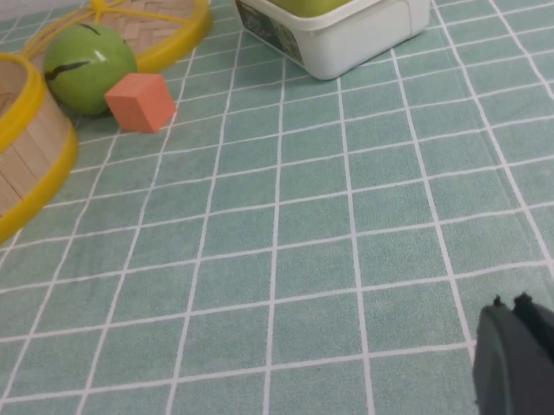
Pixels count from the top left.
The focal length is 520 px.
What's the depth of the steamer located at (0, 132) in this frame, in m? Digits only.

0.373

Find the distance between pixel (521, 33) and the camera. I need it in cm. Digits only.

41.2

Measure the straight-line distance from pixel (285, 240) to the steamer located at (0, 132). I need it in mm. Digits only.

215

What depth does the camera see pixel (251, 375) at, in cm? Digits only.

25.0

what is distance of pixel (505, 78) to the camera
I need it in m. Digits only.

0.373

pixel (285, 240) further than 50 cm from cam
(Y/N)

N

